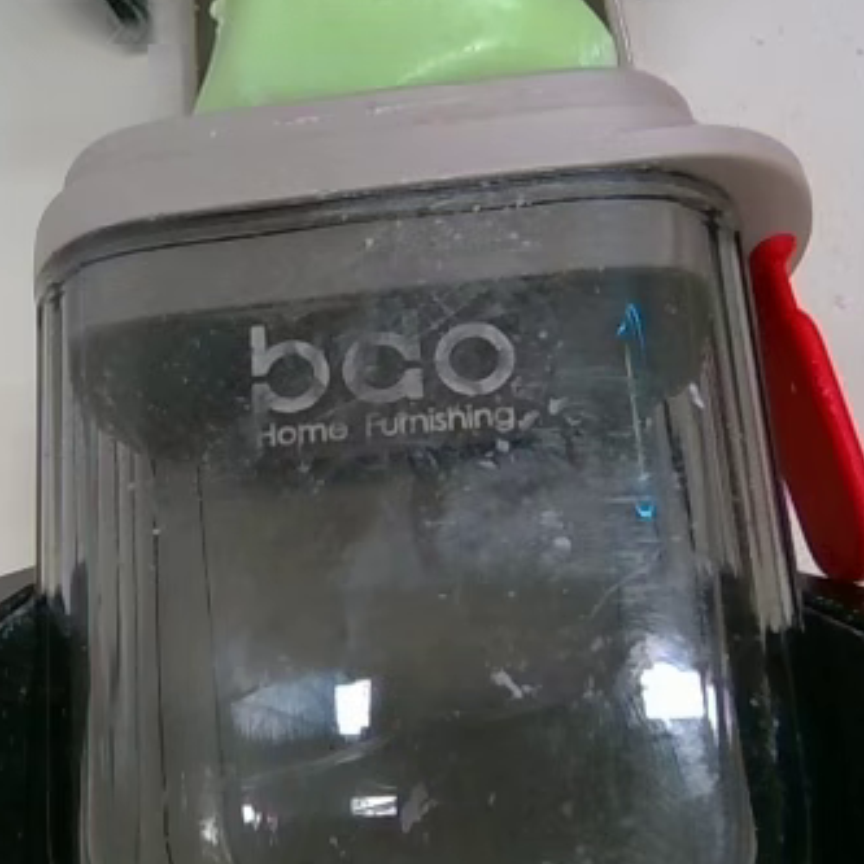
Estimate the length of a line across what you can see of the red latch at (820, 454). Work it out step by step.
Physical size ≈ 3.1 cm
Edges: (753, 252), (862, 580)
Size in pixels = √((862 − 753)² + (580 − 252)²) = 346 px
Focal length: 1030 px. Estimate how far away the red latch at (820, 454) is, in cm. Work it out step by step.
Depth = focal length × physical size ÷ size in pixels = 1030 × 3.1 ÷ 346 = 9.2 cm
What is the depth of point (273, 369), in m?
0.084
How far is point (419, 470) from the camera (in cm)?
8.1
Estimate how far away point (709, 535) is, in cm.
8.0
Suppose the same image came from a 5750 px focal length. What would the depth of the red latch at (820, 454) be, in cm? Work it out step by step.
Depth = focal length × physical size ÷ size in pixels = 5750 × 3.1 ÷ 346 = 51.5 cm
